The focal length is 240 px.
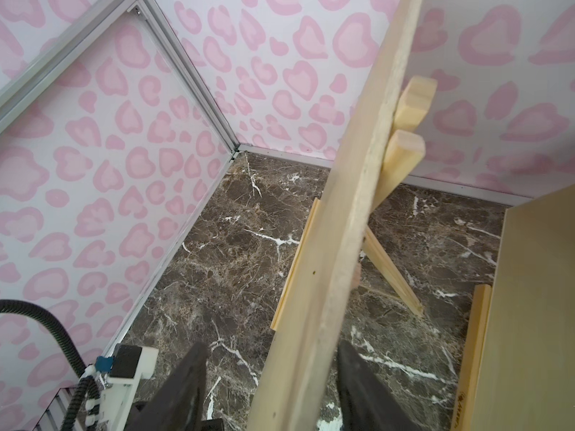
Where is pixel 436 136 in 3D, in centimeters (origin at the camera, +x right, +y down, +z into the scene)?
(25.3, -12.6, 43.5)

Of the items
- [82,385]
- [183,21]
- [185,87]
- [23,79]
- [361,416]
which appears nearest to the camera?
[361,416]

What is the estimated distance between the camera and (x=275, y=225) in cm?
55.1

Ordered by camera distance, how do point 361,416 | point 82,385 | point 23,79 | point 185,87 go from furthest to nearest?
point 185,87 > point 23,79 > point 82,385 > point 361,416

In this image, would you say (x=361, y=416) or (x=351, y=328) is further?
(x=351, y=328)

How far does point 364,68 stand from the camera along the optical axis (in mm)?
394

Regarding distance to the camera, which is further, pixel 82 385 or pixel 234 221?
pixel 234 221

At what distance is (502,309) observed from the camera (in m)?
0.313

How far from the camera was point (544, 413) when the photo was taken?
231 mm

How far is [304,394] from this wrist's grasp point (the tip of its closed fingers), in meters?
0.018

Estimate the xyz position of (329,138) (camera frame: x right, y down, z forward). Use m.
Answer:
(0.092, -0.163, 0.558)

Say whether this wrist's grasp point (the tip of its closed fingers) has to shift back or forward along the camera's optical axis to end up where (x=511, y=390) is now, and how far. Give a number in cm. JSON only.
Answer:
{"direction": "forward", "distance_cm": 16.9}

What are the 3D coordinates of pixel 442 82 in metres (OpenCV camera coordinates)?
(0.220, -0.177, 0.365)

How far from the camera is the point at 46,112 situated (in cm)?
39.0

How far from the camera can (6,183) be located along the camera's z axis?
1.220 feet

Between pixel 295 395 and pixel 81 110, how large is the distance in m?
0.582

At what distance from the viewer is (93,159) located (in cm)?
46.8

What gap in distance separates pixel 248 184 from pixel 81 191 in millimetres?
364

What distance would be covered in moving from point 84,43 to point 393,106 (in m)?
0.520

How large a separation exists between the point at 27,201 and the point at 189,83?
0.402 meters

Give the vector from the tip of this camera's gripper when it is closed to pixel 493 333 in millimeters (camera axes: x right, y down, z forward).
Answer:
(252, 81, 215)

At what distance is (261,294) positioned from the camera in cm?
48.3

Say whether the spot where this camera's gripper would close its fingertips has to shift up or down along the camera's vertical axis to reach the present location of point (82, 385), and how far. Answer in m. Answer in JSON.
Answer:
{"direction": "down", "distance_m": 0.107}

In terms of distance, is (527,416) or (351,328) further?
(351,328)

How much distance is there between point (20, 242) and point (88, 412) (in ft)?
1.192

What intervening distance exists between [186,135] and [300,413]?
67.0cm

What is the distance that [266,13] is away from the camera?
0.391 m
